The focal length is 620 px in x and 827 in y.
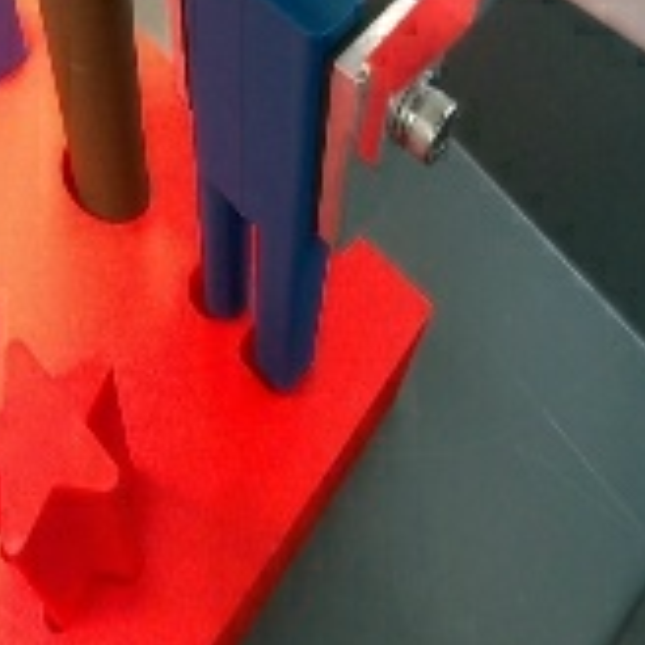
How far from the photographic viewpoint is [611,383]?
26.7cm

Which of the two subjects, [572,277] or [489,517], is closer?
[489,517]

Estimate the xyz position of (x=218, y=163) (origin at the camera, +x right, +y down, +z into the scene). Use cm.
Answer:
(-2.5, -2.9, 14.7)

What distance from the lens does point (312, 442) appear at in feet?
0.604

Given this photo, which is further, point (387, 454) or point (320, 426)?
point (387, 454)

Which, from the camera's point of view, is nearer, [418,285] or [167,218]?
[167,218]

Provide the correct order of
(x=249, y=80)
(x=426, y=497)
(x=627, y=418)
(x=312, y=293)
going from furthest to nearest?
(x=627, y=418)
(x=426, y=497)
(x=312, y=293)
(x=249, y=80)

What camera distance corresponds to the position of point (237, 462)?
17.8 centimetres

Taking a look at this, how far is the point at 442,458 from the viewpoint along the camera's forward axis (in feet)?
0.796

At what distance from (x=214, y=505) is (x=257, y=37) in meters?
0.100

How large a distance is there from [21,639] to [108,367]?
2.51 inches

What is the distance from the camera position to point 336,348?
197mm

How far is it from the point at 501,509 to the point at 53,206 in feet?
0.594

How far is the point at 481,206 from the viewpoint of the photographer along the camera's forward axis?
0.971 ft

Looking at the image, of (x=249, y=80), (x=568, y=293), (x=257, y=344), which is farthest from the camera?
(x=568, y=293)

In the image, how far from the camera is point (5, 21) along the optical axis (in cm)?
20.9

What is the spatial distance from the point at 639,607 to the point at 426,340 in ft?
0.325

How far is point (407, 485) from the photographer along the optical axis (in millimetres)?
236

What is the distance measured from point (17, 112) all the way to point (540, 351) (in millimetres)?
221

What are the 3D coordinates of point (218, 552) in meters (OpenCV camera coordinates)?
(-0.028, 0.046, 0.167)

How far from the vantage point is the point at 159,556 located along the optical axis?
0.164m

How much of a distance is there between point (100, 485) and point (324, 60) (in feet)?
0.244

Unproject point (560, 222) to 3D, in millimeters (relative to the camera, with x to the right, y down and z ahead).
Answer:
(106, -34, 287)
